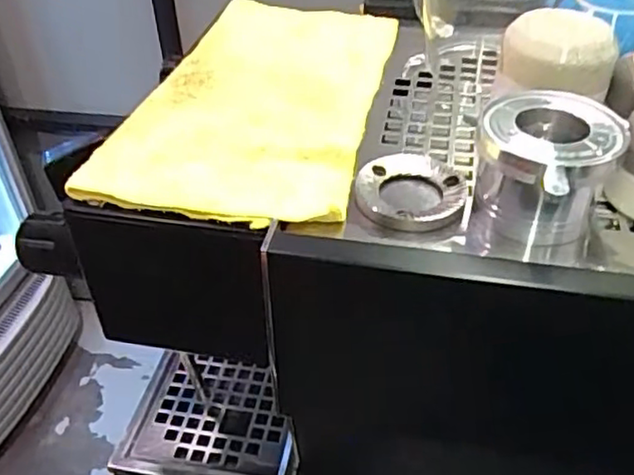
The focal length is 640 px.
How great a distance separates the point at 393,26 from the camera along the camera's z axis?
551 mm

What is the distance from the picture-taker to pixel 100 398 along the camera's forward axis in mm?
1822

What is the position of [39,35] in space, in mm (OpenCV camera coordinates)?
(-631, -459, 1446)

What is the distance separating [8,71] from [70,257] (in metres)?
1.292

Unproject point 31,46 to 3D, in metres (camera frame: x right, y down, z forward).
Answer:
(-0.659, -0.439, 1.468)

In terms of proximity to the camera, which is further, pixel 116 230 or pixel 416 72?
pixel 116 230

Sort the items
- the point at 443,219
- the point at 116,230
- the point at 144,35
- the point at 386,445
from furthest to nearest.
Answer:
1. the point at 144,35
2. the point at 116,230
3. the point at 386,445
4. the point at 443,219

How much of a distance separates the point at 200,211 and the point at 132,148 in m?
0.077

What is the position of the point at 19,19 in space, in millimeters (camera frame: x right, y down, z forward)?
(-668, -489, 1428)

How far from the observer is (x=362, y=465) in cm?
51.6

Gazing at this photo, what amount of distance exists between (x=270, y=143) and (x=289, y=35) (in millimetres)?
158

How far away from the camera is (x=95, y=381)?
1.855 meters

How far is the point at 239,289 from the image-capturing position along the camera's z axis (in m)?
0.608

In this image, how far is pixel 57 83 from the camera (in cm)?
152.0

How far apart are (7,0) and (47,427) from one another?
43.52 inches

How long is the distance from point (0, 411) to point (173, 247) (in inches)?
56.18

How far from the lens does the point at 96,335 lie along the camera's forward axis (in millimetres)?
1997

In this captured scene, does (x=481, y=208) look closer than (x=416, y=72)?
Yes

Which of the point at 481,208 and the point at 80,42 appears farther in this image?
the point at 80,42

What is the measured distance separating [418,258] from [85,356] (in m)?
1.840

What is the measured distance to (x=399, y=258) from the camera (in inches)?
12.03

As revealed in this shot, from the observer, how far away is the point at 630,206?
35.2 centimetres

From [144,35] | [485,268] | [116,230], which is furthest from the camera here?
[144,35]
